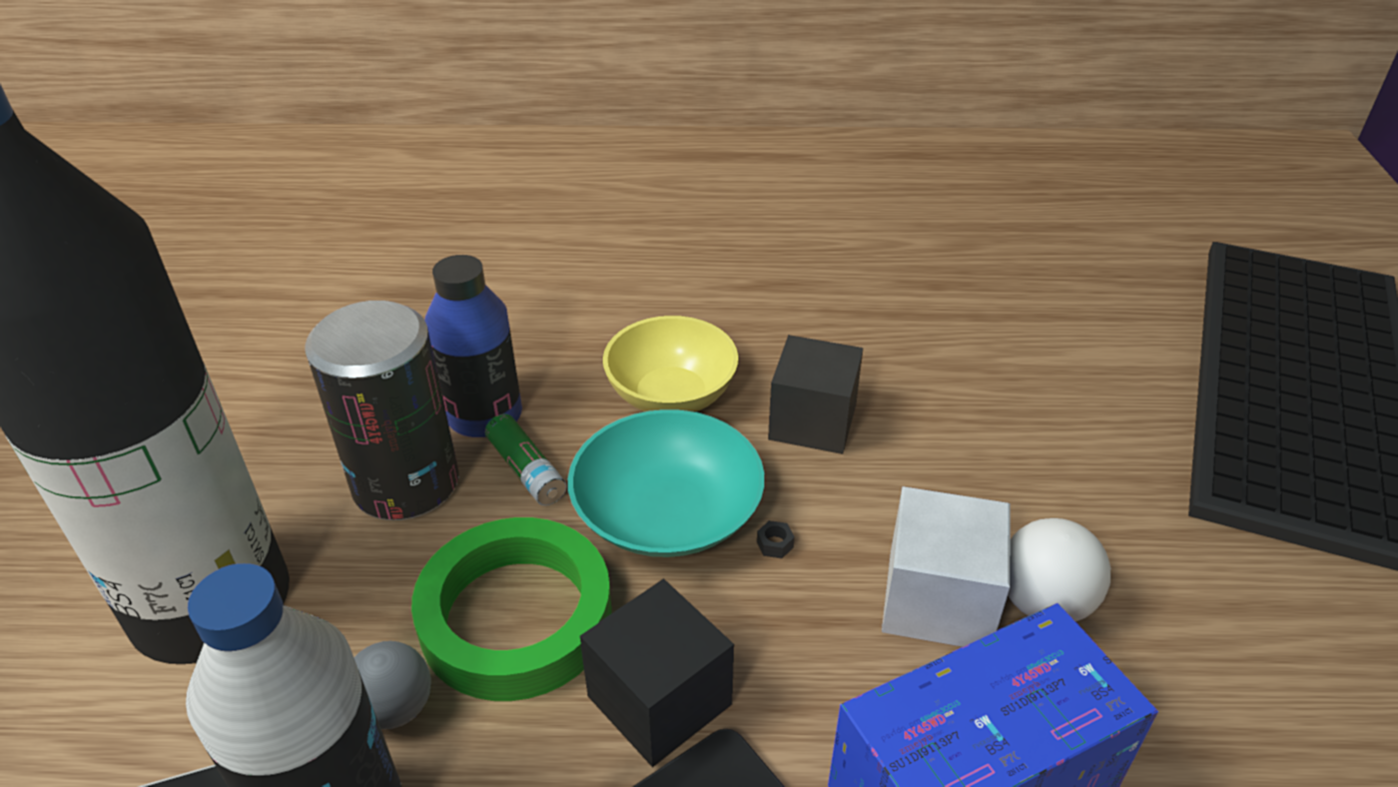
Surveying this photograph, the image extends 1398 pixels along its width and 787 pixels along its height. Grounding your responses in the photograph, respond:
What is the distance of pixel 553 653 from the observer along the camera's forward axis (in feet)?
1.796

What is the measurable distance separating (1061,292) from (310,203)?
24.58 inches

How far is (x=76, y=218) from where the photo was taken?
426 millimetres

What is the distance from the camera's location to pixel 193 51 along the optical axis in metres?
0.976

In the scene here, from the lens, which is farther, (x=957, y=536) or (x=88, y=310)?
(x=957, y=536)

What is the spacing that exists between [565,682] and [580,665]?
12 mm

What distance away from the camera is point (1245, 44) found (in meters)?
0.953

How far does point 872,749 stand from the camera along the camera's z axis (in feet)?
1.490

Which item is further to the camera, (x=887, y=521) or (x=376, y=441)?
(x=887, y=521)

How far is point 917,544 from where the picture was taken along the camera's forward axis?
55.7cm

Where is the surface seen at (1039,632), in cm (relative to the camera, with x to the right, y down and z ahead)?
(15.8, 11.1, 49.8)

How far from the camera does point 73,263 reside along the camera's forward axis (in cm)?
42.4

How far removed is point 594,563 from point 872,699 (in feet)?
0.604

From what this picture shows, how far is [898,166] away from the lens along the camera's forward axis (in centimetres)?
95.9

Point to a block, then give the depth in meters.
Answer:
(658,670), 0.506 meters

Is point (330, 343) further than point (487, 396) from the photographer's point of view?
No

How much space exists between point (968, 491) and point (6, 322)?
50.9 centimetres

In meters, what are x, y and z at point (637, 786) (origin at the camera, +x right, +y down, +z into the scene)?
(-0.029, 0.187, 0.510)

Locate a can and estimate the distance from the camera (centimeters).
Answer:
(384,407), 58.3 centimeters
